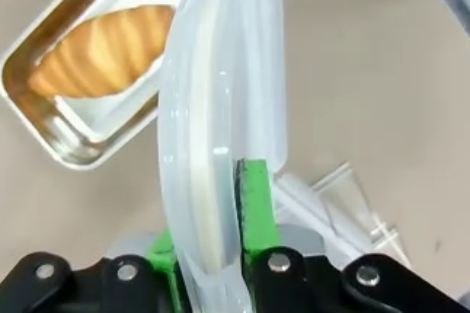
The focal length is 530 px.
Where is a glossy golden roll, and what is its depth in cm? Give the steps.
Location: (108, 51)
Edge pixels: (95, 18), (110, 94)
Apparent size = √((110 - 95)² + (94 - 18)²) = 77 px
True size ≈ 6.6 cm
Depth = focal length · true size / apparent size = 530 · 6.6 / 77 = 45.4 cm
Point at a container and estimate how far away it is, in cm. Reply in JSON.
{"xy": [79, 131], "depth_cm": 49.1}
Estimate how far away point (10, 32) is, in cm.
48.3
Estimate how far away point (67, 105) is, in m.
0.492
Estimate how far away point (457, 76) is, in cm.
47.1
